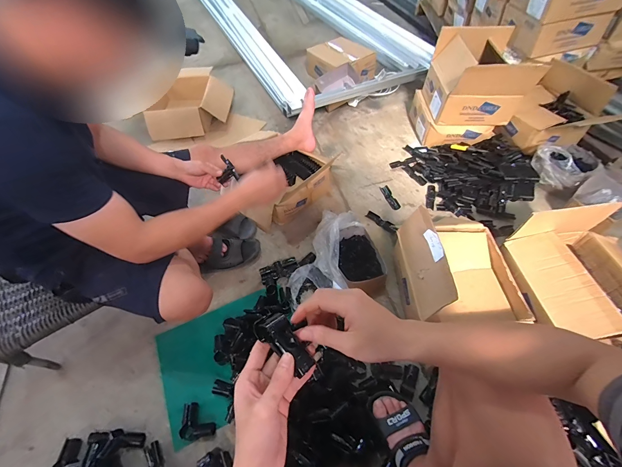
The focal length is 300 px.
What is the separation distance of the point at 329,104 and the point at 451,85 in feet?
1.935

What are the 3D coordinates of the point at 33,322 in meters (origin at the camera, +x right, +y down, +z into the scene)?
(-0.693, 0.221, 0.751)

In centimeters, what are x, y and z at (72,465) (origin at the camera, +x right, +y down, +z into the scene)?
(-55.7, 54.1, 70.2)

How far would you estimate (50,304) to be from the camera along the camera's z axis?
0.782 meters

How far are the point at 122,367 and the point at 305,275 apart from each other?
0.582 m

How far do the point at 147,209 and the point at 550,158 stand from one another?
1.439 meters

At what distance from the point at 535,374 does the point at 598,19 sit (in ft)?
5.252

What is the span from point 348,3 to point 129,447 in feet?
8.007

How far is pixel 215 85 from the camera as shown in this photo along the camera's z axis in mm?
1482

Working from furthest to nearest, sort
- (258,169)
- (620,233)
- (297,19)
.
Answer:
1. (297,19)
2. (620,233)
3. (258,169)

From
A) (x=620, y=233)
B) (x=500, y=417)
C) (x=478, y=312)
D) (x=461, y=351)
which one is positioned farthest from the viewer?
(x=620, y=233)

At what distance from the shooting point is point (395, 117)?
4.947 feet

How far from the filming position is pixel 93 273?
0.673 metres

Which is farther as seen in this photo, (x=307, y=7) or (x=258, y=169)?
(x=307, y=7)

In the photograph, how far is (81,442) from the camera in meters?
0.743

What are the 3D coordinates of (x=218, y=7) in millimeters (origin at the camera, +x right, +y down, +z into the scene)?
(-639, -1553, 2075)

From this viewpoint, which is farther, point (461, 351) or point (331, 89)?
point (331, 89)

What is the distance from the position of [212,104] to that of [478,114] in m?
1.188

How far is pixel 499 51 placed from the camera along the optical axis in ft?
3.954

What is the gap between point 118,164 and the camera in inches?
33.91

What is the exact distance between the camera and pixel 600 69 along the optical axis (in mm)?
1474

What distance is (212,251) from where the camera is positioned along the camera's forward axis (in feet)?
3.301

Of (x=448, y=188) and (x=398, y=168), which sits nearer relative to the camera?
(x=448, y=188)
